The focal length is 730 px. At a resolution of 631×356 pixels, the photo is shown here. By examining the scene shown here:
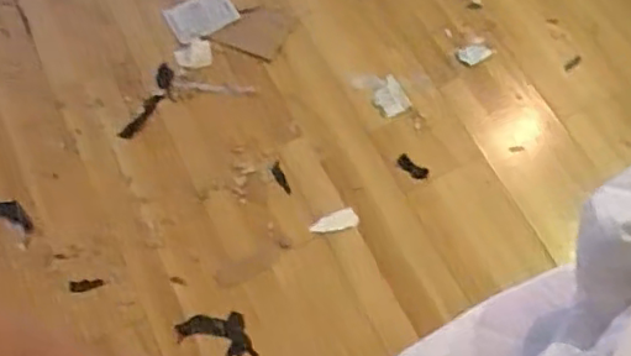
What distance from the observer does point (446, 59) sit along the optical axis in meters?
1.788

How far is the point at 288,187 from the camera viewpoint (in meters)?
1.620

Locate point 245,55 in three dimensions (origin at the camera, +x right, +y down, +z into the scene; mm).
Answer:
(-164, -286, 1734)

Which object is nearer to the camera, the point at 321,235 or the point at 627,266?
the point at 627,266

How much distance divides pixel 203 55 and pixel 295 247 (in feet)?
1.686

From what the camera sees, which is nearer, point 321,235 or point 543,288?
point 543,288

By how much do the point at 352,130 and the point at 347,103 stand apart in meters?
0.073

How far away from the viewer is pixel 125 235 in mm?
1531

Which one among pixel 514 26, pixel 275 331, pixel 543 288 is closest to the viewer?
pixel 543 288

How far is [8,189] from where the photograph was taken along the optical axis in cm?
156.4

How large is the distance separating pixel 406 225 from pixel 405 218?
2.0 centimetres

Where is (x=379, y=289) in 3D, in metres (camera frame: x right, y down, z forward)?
(0.133, 0.231, 1.491)

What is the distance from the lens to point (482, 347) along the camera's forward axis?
0.916 metres

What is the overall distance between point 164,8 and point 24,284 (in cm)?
71.0

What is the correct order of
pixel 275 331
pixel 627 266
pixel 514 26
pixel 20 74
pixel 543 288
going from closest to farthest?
pixel 627 266 < pixel 543 288 < pixel 275 331 < pixel 20 74 < pixel 514 26

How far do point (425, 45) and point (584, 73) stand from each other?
402mm

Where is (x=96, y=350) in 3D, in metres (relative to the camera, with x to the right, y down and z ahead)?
(-0.433, 0.342, 1.438)

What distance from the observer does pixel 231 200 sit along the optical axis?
1581 mm

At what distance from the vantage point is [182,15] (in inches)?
68.56

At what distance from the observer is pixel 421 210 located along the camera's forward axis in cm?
162.6

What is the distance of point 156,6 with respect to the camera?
176.0 cm

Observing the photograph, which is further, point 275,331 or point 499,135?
point 499,135

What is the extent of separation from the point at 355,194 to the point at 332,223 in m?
0.091
